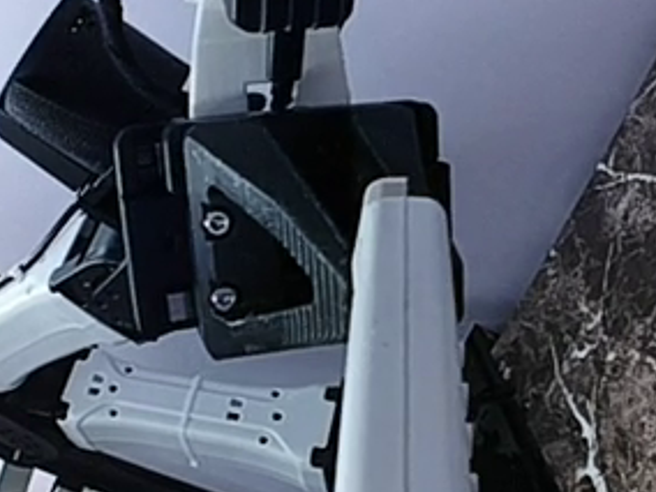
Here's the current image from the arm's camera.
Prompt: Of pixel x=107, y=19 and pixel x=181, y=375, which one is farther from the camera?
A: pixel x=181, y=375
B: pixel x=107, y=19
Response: A

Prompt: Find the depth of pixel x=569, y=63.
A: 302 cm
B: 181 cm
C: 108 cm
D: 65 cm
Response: D

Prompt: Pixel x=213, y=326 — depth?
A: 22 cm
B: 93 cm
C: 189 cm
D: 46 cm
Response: A

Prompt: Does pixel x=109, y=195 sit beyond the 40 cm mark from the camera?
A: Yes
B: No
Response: B

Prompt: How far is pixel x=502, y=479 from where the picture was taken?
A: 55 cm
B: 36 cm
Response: A

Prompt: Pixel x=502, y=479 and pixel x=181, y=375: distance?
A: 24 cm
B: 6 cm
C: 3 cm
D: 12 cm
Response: A

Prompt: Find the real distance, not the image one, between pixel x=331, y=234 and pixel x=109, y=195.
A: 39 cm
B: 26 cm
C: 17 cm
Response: C

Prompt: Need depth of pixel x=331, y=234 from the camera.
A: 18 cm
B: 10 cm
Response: A

